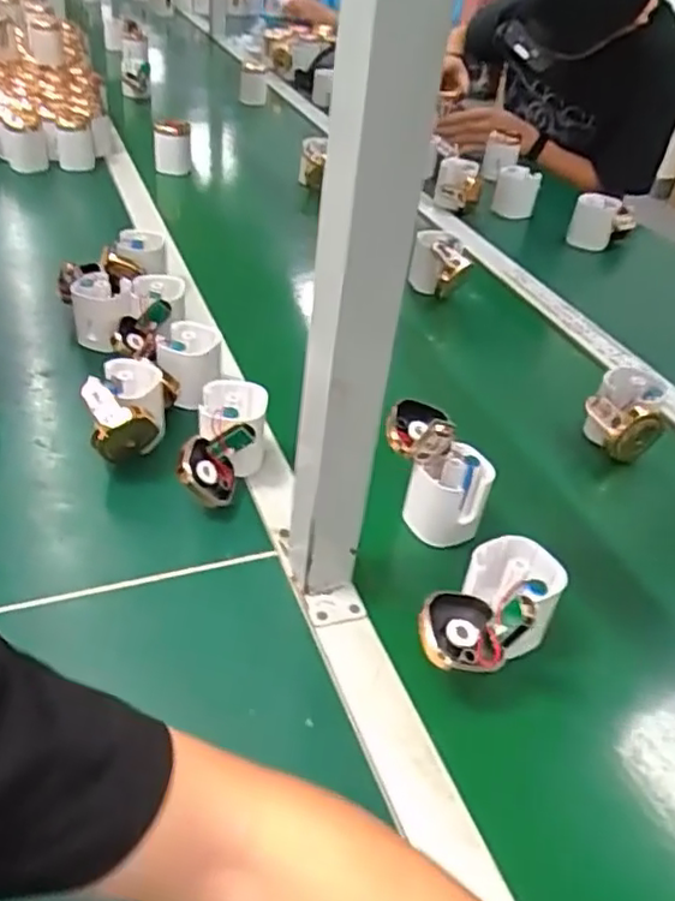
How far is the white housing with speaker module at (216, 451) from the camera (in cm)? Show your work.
Endpoints: (250, 381), (205, 506)
True size ≈ 10.9 cm
Apparent size = √((250 − 205)² + (506 − 381)²) = 133 px
Focal length ≈ 740 px
Distance = focal length × true size ÷ apparent size = 740 × 10.9 ÷ 133 = 60.6 cm
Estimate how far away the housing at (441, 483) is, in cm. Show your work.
Endpoints: (420, 401), (449, 548)
True size ≈ 11.8 cm
Apparent size = √((449 − 420)² + (548 − 401)²) = 150 px
Distance = focal length × true size ÷ apparent size = 740 × 11.8 ÷ 150 = 58.2 cm
